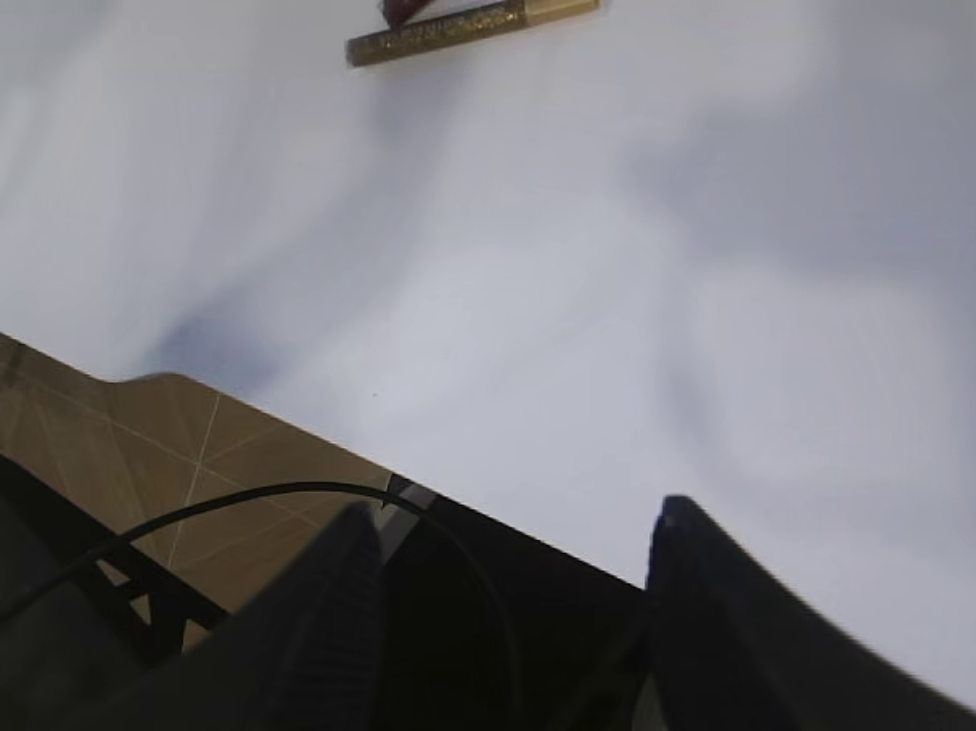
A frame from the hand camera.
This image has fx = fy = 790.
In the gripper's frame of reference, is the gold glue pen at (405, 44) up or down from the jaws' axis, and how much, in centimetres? Up: 5.2 centimetres
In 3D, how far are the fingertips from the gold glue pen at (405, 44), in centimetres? Approximately 32.3 centimetres
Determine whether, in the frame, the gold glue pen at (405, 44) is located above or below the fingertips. Above
